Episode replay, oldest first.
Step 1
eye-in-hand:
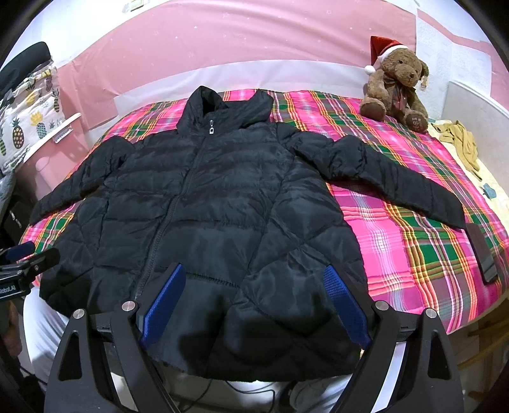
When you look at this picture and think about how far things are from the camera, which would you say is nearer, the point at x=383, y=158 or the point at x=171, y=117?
The point at x=383, y=158.
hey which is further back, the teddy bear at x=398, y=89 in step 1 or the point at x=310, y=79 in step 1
The point at x=310, y=79 in step 1.
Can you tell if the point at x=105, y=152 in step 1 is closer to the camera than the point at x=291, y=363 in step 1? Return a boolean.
False
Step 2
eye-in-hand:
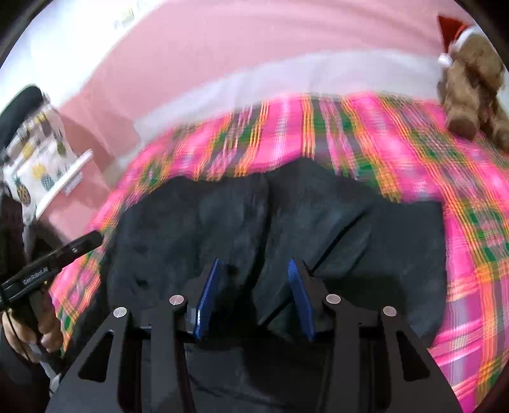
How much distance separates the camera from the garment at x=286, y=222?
165 millimetres.
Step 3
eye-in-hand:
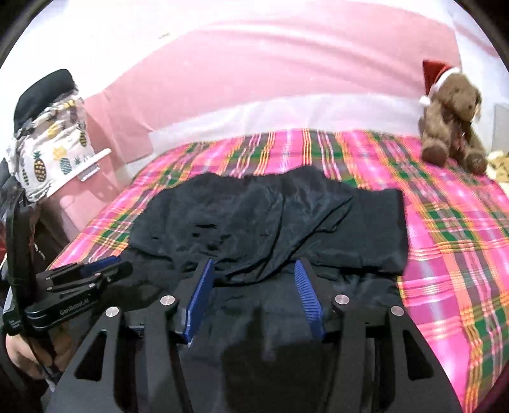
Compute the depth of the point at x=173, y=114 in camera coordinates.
867 millimetres.
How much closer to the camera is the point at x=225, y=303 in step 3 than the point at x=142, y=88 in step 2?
452 millimetres.
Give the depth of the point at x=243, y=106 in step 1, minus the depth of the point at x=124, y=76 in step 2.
-129 millimetres.
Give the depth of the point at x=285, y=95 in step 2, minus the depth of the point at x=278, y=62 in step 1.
-101 millimetres.
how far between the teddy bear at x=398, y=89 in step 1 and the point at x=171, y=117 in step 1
962 millimetres.
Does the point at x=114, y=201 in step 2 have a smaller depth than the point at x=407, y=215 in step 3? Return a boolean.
False
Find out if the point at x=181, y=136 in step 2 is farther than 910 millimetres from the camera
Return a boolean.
False
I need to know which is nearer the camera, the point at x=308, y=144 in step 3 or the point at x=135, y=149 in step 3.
The point at x=308, y=144 in step 3.
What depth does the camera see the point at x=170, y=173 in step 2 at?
521 millimetres.
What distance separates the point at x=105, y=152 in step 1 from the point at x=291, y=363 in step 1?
571 millimetres.
